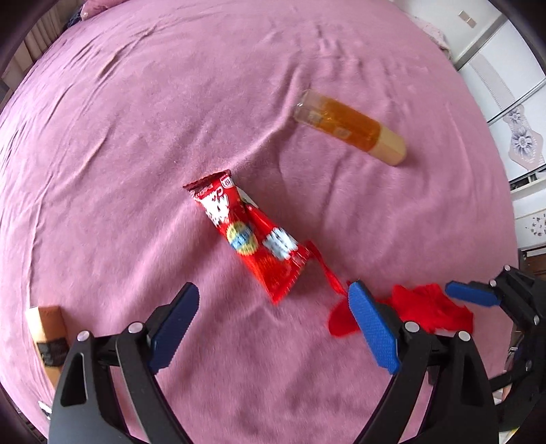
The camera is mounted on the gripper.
Q: Work out how far the surface at 313,108 is from the camera's viewpoint.
A: 7.0 in.
Q: Please report the distance between the lens and the surface at 159,187.
A: 6.5 in.
Q: In the actual world, the surface at 232,232 is how far from the surface at 313,108?
A: 5.6 in.
Q: I want to know how far the surface at 232,232 is from the camera.
A: 5.9 in.
Q: Which is farther out, the surface at 245,203 or the surface at 385,88?
A: The surface at 385,88.
Q: how far away is the surface at 355,387 from the surface at 245,203
A: 8.1 in.
Q: Where along the depth axis is the surface at 306,398, counting from the camera?
A: 5.8 in.
Q: How much distance separates the camera from the surface at 355,387?
A: 6.1 in.
